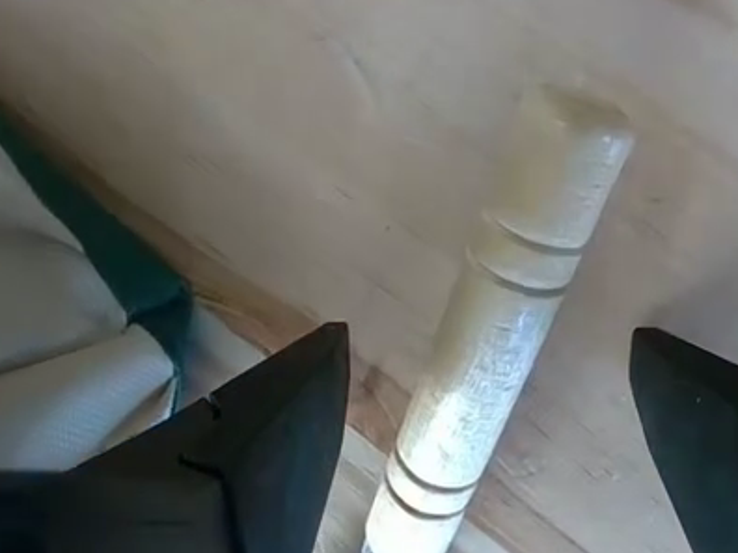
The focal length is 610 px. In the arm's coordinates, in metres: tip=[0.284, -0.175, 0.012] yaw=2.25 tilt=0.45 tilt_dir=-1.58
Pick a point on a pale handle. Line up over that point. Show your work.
Pale handle: pixel (504, 336)
Where the gripper would land: (494, 361)
Offset right in the image ≈ 0.005 m
Offset up in the image ≈ 0.008 m
Image right, in the arm's axes = (cos(yaw), sin(yaw)) = (cos(2.25), sin(2.25)) = (-0.628, 0.778)
Image up, in the arm's axes = (-sin(yaw), cos(yaw)) = (-0.778, -0.628)
Move = offset right × image right + offset up × image up = 0.005 × (-0.628, 0.778) + 0.008 × (-0.778, -0.628) = (-0.009, -0.001) m
Goal = tip + move = (0.284, -0.175) + (-0.009, -0.001) = (0.275, -0.176) m
Length of the move = √((-0.009)² + (-0.001)²) = 0.009 m
Already lined up (within 0.02 m)? 0.009 < 0.02, so yes
